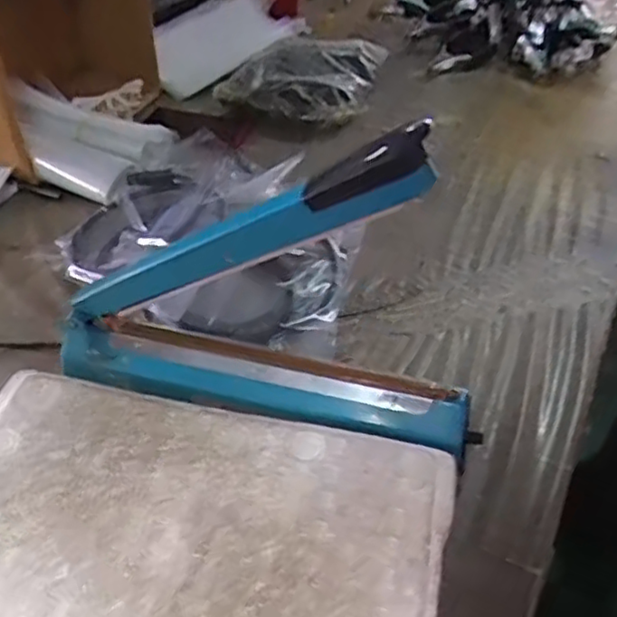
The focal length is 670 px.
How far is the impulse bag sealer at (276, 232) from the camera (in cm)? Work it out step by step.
Edges: (64, 372), (429, 119)
Actual size ≈ 36.3 cm
Size in pixels = √((429 - 64)² + (372 - 119)²) = 444 px
Depth = focal length × actual size / size in pixels = 670 × 36.3 / 444 = 54.8 cm
